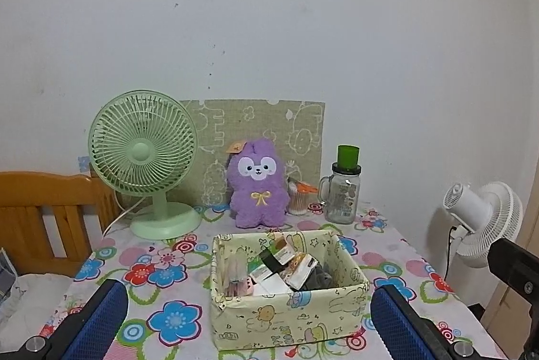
Input: I need the white fan at (489,212) at the green lid at (346,152). Do I move it left or right in the picture?
Output: left
Input: In image coordinates, must the white cloth at (34,298) move up or down to reach the purple plush at (256,171)?
Output: up
Input: Assuming the camera doesn't move, which way should the green desk fan at (142,139) be pushed sideways so it sits in the horizontal centre of the image?
Output: right
Input: Which side of the green lid at (346,152) is the white cloth at (34,298) on in the image, left or right?
Output: left
Input: Is the purple plush at (256,171) narrow enough for the jaws at an opening of 6 cm?
Output: no
Input: Imagine someone sliding the purple plush at (256,171) over to the white fan at (489,212). Right or left, in the image?
Output: right
Input: Up or down: where is the green desk fan at (142,139) in the image relative to the white fan at (489,212)?
Output: up
